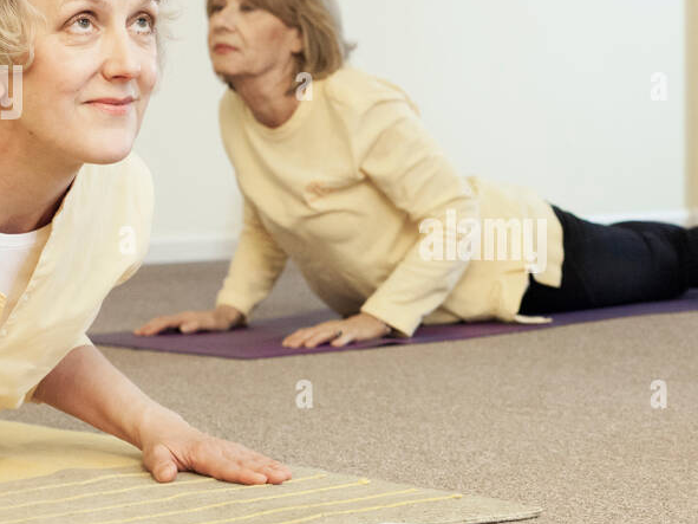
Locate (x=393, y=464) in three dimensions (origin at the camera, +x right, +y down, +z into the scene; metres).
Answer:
(0.06, 0.25, 2.08)

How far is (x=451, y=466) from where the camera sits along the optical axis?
2.05 meters

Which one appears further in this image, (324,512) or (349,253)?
(349,253)

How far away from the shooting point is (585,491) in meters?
1.87

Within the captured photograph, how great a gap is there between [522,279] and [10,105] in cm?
201

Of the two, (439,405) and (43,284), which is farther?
(439,405)

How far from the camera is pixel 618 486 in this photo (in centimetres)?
190

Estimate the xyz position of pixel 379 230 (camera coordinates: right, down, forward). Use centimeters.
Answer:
(6, -6, 333)

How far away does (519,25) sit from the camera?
19.7 ft

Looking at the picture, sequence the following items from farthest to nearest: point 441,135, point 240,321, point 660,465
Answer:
point 441,135 → point 240,321 → point 660,465

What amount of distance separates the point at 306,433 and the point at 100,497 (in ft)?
1.89

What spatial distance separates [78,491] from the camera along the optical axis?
181cm

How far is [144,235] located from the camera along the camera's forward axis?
1.90 meters

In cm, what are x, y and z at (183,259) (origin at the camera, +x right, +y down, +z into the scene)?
(-53, -1, 541)

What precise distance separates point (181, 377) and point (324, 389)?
12.3 inches

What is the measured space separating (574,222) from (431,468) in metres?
1.75

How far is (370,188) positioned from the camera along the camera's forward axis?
10.8ft

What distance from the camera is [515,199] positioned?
356 centimetres

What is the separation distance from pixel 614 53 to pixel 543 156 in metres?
0.52

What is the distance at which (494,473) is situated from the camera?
6.55ft

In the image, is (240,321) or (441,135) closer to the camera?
(240,321)

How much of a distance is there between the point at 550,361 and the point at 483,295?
58 centimetres

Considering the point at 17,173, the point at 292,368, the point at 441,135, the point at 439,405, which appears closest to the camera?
the point at 17,173
